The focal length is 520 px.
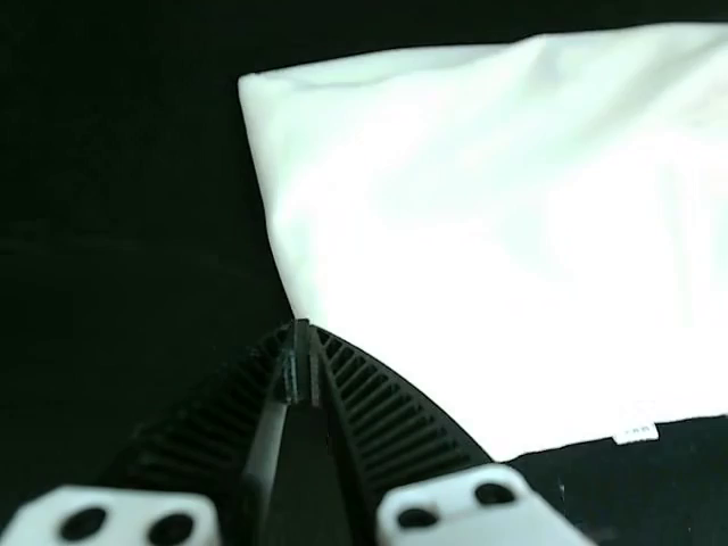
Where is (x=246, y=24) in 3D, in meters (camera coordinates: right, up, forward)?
(-0.037, 0.085, 0.183)

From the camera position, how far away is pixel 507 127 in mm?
186

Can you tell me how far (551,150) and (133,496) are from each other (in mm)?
168

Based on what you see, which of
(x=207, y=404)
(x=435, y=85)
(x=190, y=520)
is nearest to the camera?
(x=190, y=520)

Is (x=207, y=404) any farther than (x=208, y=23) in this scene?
No

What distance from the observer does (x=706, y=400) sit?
19.9cm

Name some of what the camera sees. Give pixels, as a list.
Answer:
- white shirt (489, 250)

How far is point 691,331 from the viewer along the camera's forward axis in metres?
0.19

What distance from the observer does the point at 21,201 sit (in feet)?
0.61

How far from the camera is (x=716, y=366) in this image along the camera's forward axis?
0.20 metres

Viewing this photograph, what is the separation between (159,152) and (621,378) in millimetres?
191

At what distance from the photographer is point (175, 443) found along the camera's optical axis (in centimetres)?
8.9

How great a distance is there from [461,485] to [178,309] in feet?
0.48

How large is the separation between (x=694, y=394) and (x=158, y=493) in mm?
202

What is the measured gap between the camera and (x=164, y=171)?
187 mm

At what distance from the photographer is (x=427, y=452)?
0.09 meters

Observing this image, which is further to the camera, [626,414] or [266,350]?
[626,414]

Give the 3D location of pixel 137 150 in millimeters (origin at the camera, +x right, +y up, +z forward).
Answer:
(-77, 41, 186)
